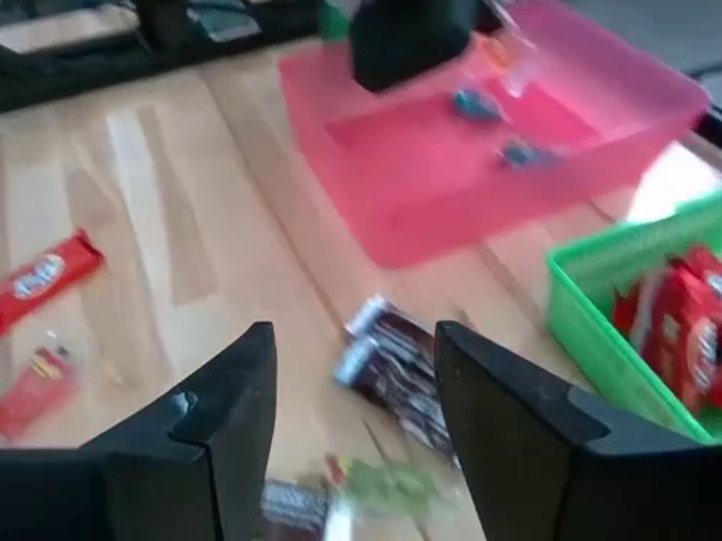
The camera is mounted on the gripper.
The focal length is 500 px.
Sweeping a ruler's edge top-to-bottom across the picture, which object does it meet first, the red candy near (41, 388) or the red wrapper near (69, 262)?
The red wrapper.

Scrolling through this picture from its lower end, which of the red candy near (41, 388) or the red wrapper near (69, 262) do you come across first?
The red candy.

